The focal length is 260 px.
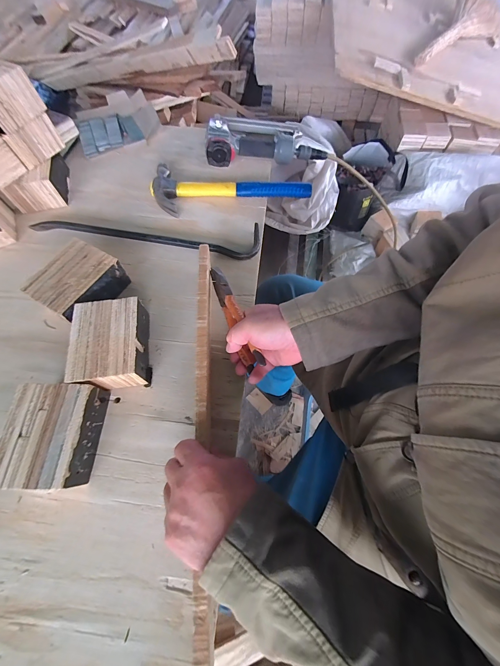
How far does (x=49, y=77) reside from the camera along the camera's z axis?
1.113 metres

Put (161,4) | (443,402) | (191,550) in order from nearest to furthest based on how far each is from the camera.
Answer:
(443,402), (191,550), (161,4)

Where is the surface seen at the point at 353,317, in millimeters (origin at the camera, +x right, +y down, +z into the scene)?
(115, -17, 294)

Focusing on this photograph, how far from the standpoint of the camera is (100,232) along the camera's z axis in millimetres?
509

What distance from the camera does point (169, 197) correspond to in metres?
0.543

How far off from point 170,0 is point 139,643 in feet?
7.835

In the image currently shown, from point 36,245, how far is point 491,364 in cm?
68.8

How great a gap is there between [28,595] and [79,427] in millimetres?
205

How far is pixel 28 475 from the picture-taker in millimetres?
306

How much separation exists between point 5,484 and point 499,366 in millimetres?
478

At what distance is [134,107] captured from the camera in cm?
67.4

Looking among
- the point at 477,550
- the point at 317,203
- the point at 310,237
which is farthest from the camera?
the point at 310,237

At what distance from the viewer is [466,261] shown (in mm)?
190

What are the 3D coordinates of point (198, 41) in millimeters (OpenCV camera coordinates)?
(-129, -738, 670)

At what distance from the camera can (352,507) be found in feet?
1.187

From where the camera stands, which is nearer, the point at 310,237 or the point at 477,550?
the point at 477,550

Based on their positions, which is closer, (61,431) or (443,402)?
(443,402)

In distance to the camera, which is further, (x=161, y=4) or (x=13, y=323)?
(x=161, y=4)

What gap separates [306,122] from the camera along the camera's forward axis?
112.0cm

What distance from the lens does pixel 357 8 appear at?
107.9 cm

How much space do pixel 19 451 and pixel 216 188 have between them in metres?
0.541

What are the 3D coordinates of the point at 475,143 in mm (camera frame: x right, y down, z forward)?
(877, -740, 1031)

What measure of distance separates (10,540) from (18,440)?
5.38 inches
